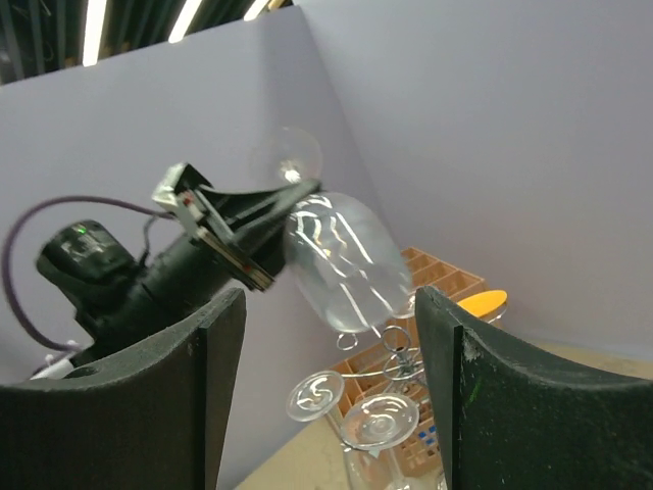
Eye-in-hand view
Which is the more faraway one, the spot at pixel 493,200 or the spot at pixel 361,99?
spot at pixel 361,99
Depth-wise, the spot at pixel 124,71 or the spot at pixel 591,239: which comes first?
spot at pixel 591,239
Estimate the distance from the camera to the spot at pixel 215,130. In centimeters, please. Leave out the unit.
91.2
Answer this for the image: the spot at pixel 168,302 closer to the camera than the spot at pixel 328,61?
yes
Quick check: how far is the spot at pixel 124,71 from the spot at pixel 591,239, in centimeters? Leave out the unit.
97.1
